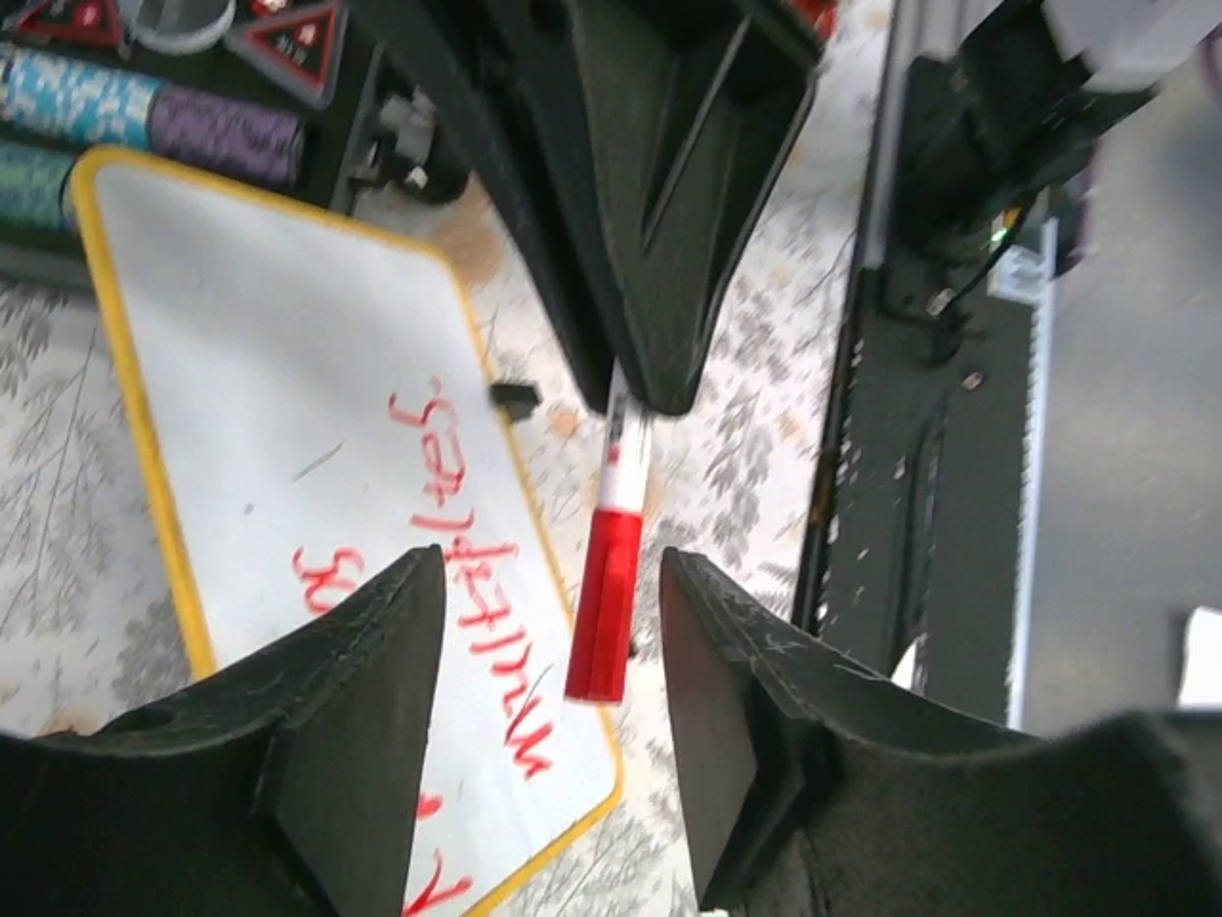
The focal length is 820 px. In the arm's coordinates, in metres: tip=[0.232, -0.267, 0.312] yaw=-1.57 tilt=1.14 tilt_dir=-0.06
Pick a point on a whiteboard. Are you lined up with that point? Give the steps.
Whiteboard: at (317, 428)
Where the gripper would land if lowered straight down: (490, 641)
Offset right in the image ≈ -0.073 m
Offset up in the image ≈ 0.078 m
Image right, in the arm's axes = (cos(yaw), sin(yaw)) = (cos(-1.57), sin(-1.57)) = (0.001, -1.000)
Image up, in the arm's axes = (-sin(yaw), cos(yaw)) = (1.000, 0.001)
Move = offset right × image right + offset up × image up = -0.073 × (0.001, -1.000) + 0.078 × (1.000, 0.001) = (0.078, 0.073) m
Goal = tip + move = (0.232, -0.267) + (0.078, 0.073) = (0.310, -0.194) m
Distance to move = √(0.078² + 0.073²) = 0.107 m
Lined up (within 0.02 m)? 0.107 ≥ 0.02, so no
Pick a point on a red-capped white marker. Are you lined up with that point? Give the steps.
Red-capped white marker: at (600, 654)
Where the gripper would land if lowered straight down: (490, 641)
Offset right in the image ≈ 0.012 m
Offset up in the image ≈ -0.014 m
Image right, in the arm's axes = (cos(yaw), sin(yaw)) = (cos(-1.57), sin(-1.57)) = (0.001, -1.000)
Image up, in the arm's axes = (-sin(yaw), cos(yaw)) = (1.000, 0.001)
Move = offset right × image right + offset up × image up = 0.012 × (0.001, -1.000) + (-0.014) × (1.000, 0.001) = (-0.014, -0.012) m
Goal = tip + move = (0.232, -0.267) + (-0.014, -0.012) = (0.218, -0.279) m
Distance to move = √((-0.014)² + (-0.012)²) = 0.018 m
Lined up (within 0.02 m)? 0.018 < 0.02, so yes
